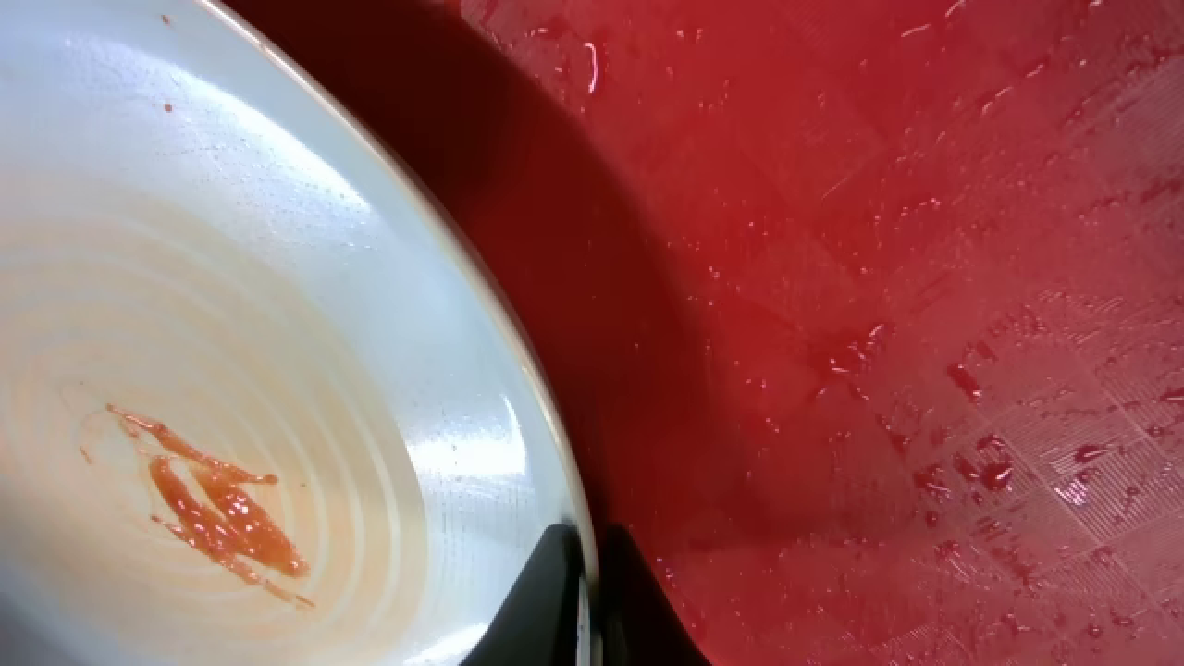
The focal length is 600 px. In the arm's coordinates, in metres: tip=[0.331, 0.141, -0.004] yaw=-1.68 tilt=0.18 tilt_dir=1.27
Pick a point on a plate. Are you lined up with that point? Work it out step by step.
Plate: at (256, 320)
Where the gripper would land: (590, 531)
Offset right in the picture ≈ -0.053 m
Offset up in the picture ≈ 0.033 m
Picture right, in the arm's axes = (cos(yaw), sin(yaw)) = (cos(-1.68), sin(-1.68)) = (-0.109, -0.994)
Picture up, in the arm's axes = (-sin(yaw), cos(yaw)) = (0.994, -0.109)
Move = offset right * picture right + offset up * picture up = -0.053 * (-0.109, -0.994) + 0.033 * (0.994, -0.109) = (0.039, 0.049) m
Goal = tip + move = (0.331, 0.141) + (0.039, 0.049) = (0.370, 0.190) m
Distance to move = sqrt(0.039^2 + 0.049^2) = 0.063 m
Lined up (within 0.02 m)? 0.063 >= 0.02, so no
